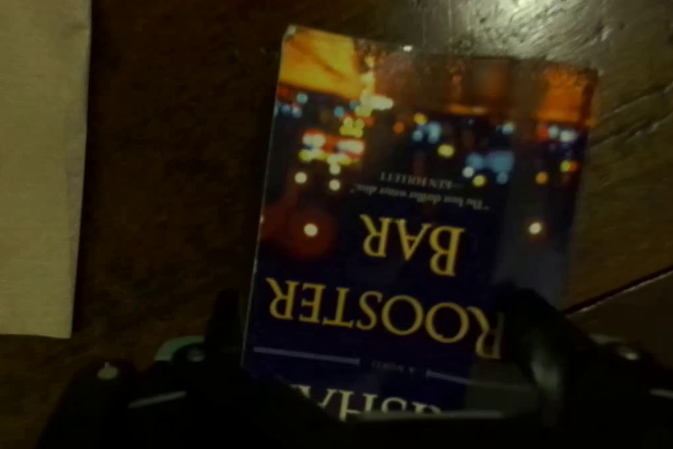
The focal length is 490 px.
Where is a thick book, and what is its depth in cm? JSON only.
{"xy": [426, 161], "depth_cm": 15.8}
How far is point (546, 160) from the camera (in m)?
0.155
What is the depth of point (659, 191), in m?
0.182
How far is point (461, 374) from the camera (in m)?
0.161
